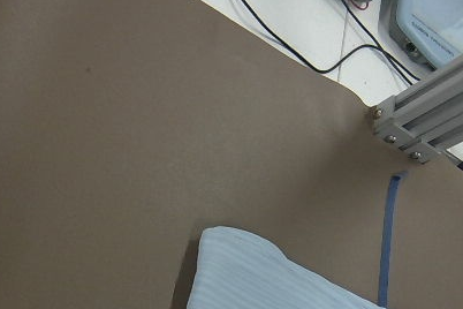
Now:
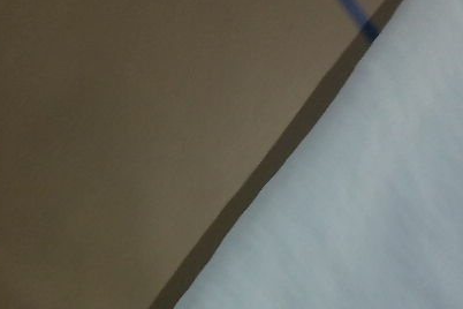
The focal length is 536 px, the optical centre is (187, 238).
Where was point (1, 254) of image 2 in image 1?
out of view
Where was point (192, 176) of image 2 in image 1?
out of view
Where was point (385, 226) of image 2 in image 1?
out of view
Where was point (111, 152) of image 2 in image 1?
out of view
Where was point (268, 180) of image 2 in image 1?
out of view
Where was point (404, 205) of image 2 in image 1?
out of view
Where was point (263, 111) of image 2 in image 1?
out of view
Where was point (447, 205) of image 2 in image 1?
out of view
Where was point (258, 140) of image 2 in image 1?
out of view
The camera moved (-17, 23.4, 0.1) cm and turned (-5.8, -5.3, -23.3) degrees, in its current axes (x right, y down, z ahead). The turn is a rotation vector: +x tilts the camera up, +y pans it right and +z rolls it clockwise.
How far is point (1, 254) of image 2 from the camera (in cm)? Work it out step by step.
Same point in image 1: out of view, so can't triangulate
Depth ≈ 20.6 cm
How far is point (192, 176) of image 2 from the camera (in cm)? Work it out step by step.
Same point in image 1: out of view, so can't triangulate
Depth ≈ 24.3 cm
